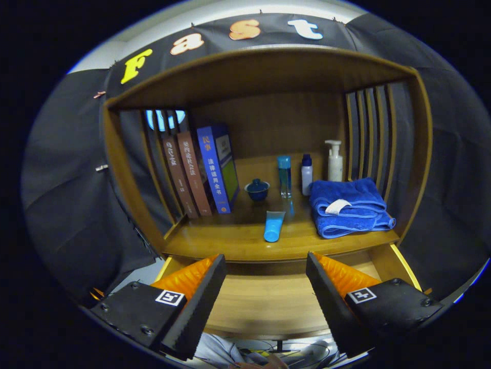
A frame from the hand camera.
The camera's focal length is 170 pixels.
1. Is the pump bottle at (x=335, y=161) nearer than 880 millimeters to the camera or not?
Yep
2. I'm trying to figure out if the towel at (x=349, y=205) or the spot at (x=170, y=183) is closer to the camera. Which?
The towel at (x=349, y=205)
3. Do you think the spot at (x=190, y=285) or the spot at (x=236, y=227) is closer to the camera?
The spot at (x=190, y=285)
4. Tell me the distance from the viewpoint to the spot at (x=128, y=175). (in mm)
271 millimeters
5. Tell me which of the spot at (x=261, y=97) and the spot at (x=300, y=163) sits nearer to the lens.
The spot at (x=261, y=97)
